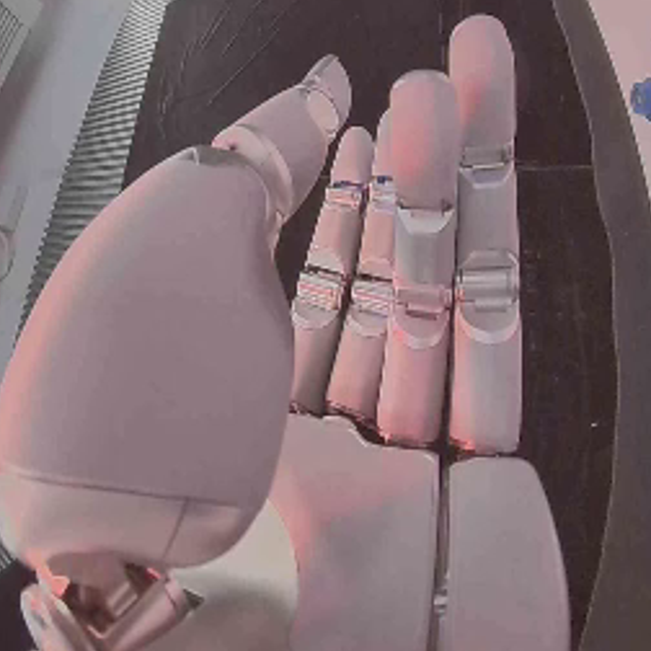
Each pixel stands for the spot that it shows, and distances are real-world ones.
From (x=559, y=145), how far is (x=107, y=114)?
59.70 inches

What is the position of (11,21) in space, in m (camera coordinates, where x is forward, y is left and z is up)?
(1.029, 1.664, 1.217)

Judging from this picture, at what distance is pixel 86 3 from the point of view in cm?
140.6

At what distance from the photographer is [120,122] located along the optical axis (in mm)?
1048

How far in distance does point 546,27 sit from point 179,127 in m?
1.092

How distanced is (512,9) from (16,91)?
2247 millimetres

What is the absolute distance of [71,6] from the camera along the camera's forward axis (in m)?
1.366

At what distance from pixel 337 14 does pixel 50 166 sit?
4.402ft

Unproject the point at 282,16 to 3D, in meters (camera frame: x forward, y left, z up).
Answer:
(0.898, 0.108, 0.764)

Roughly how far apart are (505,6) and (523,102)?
0.241 metres

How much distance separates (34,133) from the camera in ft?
4.033

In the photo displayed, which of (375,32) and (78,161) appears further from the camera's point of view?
(78,161)

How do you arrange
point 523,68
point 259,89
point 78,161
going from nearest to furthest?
point 523,68 → point 259,89 → point 78,161

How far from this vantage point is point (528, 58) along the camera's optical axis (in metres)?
0.689

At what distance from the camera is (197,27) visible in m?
1.019

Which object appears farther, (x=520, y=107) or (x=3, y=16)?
(x=3, y=16)

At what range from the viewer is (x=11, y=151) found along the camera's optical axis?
1.197 metres

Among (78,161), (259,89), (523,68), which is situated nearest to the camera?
(523,68)

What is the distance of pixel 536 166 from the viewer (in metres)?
0.696

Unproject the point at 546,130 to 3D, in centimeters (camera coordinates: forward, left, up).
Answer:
(68.5, -52.9, 31.8)

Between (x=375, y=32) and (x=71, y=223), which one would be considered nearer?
(x=375, y=32)

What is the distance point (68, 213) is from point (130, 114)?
39.3cm

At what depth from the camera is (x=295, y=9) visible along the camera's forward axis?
88.9 centimetres
